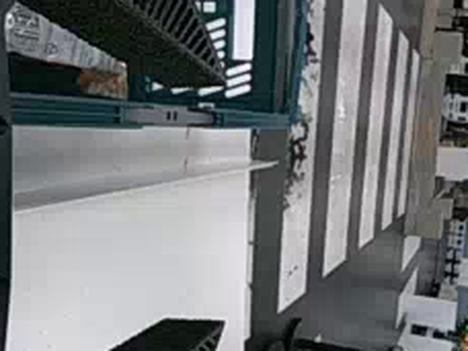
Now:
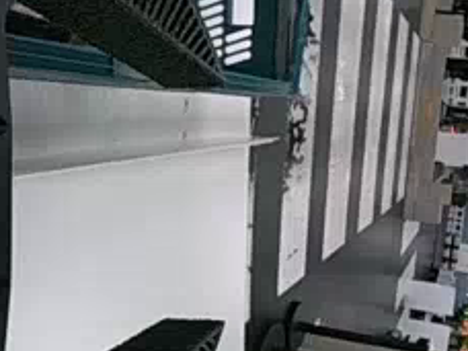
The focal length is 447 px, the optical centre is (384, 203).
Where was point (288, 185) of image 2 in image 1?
[289, 202]
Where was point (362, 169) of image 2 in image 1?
[362, 186]
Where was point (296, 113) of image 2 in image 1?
[297, 131]
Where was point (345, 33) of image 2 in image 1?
[346, 52]
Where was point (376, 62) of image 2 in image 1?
[376, 79]
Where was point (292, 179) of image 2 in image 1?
[293, 196]
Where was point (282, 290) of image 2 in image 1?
[282, 307]
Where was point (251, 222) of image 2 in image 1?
[251, 240]
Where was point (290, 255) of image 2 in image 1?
[290, 272]
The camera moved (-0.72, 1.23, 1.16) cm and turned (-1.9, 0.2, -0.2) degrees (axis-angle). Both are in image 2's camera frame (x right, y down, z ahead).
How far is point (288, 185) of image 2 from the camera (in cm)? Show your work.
In image 1: (289, 202)
Lens distortion: small
With the camera's turn undone = (289, 202) rotated by (1.9, -0.2, 0.2) degrees = (287, 187)
Disparity in y = 187 - 185 = 2 px, too small to triangulate
Estimated depth ≈ 256.2 cm
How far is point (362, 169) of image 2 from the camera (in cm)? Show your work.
In image 1: (362, 186)
Lens distortion: small
With the camera's turn undone = (362, 186) rotated by (1.9, -0.2, 0.2) degrees = (360, 171)
Disparity in x = 360 - 362 = -2 px, too small to triangulate
Estimated depth ≈ 411.1 cm
